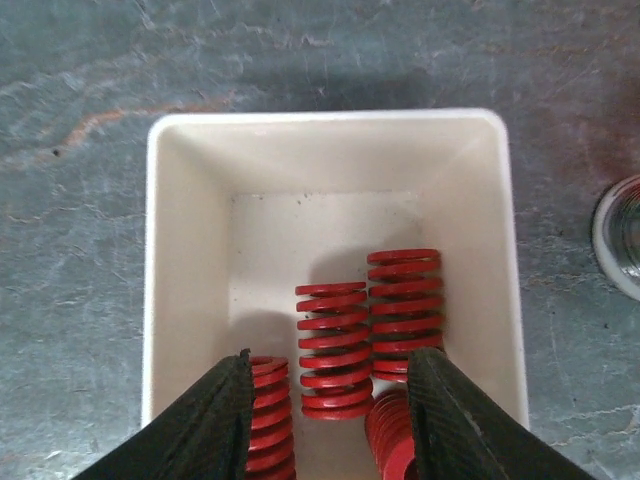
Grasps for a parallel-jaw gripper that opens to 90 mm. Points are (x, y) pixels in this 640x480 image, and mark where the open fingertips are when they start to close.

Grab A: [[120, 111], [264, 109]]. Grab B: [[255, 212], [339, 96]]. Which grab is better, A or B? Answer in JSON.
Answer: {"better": "B", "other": "slips"}

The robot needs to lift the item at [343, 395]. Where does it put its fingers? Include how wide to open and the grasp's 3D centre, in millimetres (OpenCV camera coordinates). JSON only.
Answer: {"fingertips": [[356, 96], [357, 213]], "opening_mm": 45, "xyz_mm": [15, -31, 145]}

